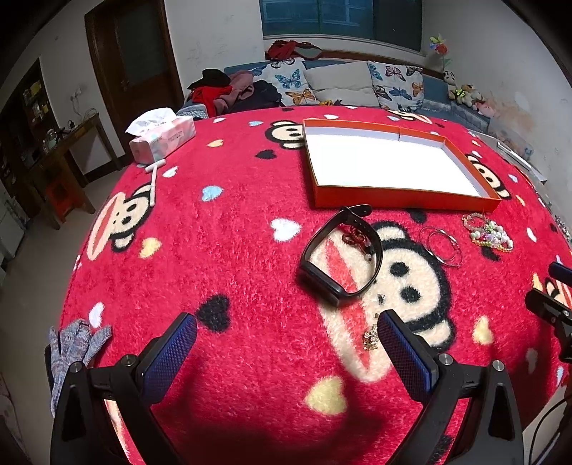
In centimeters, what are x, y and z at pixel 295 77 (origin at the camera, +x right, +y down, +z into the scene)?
(7.0, -135.9, 136.1)

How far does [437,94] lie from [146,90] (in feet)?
9.84

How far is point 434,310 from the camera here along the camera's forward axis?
0.16 metres

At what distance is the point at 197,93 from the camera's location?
1.10m

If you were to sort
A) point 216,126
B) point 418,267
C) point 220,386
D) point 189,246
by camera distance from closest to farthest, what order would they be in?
point 220,386 → point 418,267 → point 189,246 → point 216,126

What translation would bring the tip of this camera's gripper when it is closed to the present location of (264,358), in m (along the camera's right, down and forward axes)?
(-0.016, 0.047, 0.019)

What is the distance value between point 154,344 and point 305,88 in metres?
1.90

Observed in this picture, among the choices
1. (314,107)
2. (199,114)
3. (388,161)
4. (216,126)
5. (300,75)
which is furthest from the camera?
(300,75)

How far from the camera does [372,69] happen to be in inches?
51.51

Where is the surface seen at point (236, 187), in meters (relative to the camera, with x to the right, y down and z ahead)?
(-0.064, -0.080, 0.274)

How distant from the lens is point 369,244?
0.675ft

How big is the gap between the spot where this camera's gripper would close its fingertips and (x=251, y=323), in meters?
0.05

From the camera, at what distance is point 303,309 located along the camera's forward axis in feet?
0.56

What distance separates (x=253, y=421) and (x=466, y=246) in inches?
11.05

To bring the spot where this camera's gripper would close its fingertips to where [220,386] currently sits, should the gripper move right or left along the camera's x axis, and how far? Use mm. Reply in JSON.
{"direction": "left", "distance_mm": 50}

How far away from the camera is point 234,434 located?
113 millimetres

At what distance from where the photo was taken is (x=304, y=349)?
0.499 feet

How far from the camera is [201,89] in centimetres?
109.6

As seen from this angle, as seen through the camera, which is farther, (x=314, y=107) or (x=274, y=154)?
(x=314, y=107)

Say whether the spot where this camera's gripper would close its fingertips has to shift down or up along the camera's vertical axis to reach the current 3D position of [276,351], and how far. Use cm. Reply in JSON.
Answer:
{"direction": "down", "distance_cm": 4.2}

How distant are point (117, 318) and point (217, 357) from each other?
0.12m

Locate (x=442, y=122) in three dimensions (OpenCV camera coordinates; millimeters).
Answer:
(467, -376, 449)

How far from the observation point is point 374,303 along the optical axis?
0.555ft

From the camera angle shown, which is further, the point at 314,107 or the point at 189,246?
the point at 314,107

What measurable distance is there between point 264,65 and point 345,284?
188.3 centimetres

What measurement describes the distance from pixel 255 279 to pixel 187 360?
9.3 cm
